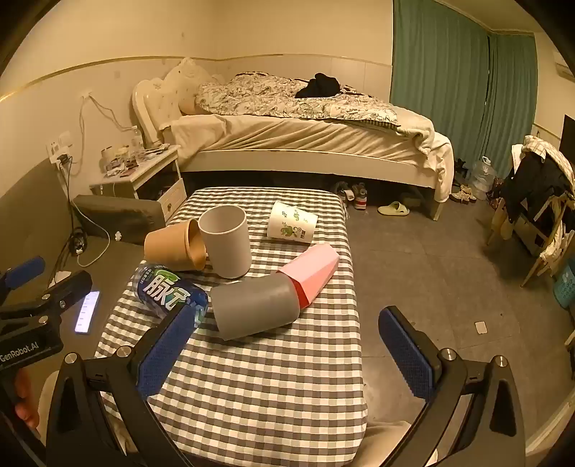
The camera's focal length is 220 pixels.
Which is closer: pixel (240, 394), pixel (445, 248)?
pixel (240, 394)
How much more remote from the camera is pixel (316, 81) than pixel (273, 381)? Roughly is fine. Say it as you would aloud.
one hundred twenty-eight centimetres
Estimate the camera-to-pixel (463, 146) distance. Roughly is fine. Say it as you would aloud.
two hundred eighteen centimetres
